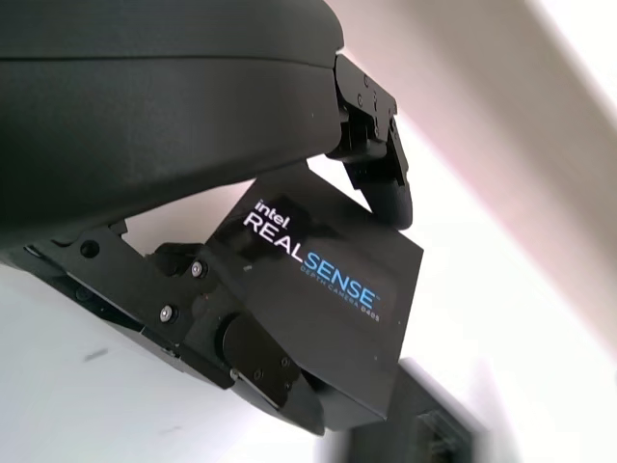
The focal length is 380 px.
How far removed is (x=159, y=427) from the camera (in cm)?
16.5
